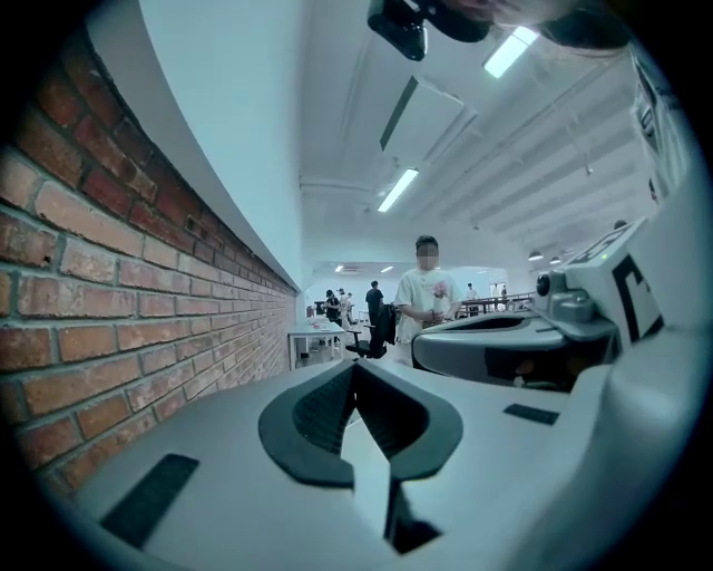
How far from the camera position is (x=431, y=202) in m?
3.470

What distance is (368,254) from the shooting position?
3.722 meters

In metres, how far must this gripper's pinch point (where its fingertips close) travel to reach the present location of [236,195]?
0.520

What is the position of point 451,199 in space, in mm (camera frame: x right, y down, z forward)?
(2216, -1887, 3284)

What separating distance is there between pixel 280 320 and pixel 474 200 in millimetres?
4431

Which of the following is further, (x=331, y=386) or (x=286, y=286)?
(x=286, y=286)

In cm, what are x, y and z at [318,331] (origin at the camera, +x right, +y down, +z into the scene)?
(-50.5, 69.3, 222.9)

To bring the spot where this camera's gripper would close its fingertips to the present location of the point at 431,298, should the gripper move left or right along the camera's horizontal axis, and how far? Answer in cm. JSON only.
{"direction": "right", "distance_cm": 57.1}

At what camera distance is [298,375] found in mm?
82

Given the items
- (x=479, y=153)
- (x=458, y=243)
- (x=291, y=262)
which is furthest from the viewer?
(x=458, y=243)

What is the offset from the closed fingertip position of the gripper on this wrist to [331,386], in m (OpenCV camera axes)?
(-0.020, 0.002, -0.030)

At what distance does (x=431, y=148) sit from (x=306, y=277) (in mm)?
3048

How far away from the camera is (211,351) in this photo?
433 mm

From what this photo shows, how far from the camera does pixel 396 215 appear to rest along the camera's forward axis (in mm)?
3908

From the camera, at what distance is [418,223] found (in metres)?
4.015

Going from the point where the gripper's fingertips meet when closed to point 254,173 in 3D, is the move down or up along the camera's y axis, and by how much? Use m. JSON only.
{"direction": "up", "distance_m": 0.437}

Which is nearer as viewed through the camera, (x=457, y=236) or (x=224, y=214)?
(x=224, y=214)

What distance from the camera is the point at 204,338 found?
1.335ft

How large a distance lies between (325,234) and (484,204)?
12.772 ft

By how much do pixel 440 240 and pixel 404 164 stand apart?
9.151 ft

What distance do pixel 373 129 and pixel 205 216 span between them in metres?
2.172

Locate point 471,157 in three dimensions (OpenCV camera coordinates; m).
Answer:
(1.942, -2.056, 2.057)

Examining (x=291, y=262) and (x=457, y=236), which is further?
(x=457, y=236)

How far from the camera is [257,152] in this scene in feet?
1.537

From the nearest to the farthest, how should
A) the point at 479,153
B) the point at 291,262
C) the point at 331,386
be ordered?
the point at 331,386, the point at 291,262, the point at 479,153

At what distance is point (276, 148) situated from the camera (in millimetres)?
709

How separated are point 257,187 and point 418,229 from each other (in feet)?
13.519
